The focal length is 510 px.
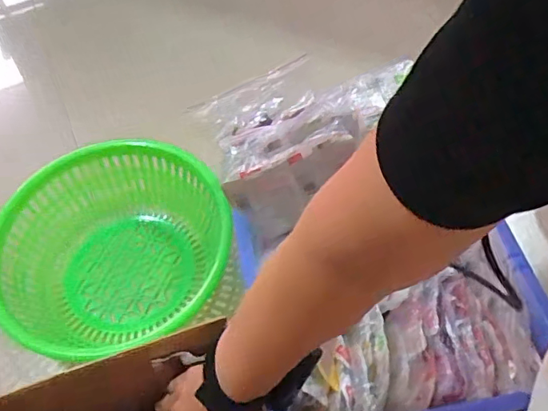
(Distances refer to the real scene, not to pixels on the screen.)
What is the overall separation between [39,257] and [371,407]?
54.6 centimetres

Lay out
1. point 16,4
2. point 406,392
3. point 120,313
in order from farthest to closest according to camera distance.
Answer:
point 16,4, point 120,313, point 406,392

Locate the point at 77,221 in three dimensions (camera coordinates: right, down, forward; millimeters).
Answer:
(-325, 27, 826)

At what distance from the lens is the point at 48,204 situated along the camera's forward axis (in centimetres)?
81.4

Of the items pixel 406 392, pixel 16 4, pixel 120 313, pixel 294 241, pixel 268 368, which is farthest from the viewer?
pixel 16 4

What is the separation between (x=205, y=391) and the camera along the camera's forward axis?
0.394 m

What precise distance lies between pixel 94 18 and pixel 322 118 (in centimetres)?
102.6

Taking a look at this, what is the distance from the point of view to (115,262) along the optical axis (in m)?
0.811

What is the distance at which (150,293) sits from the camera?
0.778m

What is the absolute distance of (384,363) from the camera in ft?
1.875

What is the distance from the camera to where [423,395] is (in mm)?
552

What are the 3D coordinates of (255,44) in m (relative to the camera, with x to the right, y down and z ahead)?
(-0.059, -0.510, 1.601)

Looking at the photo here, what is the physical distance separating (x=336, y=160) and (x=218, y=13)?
116.7 cm

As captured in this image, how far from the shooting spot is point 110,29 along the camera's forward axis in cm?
140.7

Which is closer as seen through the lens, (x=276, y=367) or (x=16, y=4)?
(x=276, y=367)

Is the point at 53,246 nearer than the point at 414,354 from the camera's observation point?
No

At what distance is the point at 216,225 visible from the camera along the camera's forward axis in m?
0.797

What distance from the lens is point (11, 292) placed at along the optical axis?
700mm

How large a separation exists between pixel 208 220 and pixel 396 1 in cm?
128.3

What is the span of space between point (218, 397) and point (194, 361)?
116 mm

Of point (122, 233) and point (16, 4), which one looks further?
point (16, 4)

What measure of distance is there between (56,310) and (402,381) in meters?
0.497

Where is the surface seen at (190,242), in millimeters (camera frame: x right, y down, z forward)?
(-137, 60, 818)
